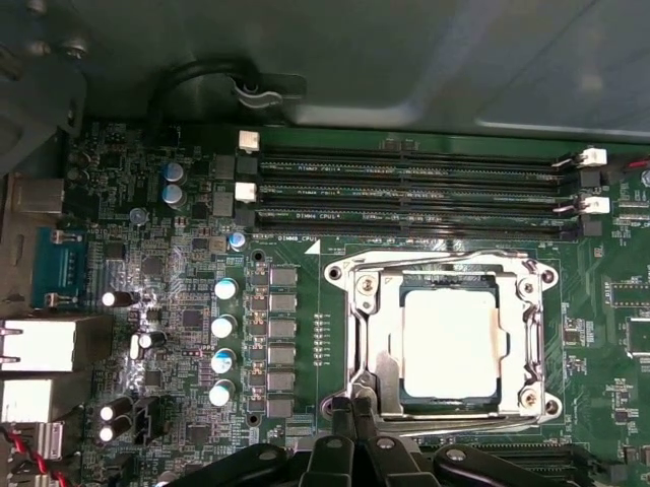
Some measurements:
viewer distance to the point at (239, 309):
0.165 metres
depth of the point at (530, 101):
0.153 metres
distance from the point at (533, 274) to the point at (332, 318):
0.089 metres
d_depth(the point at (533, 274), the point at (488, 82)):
0.032 metres
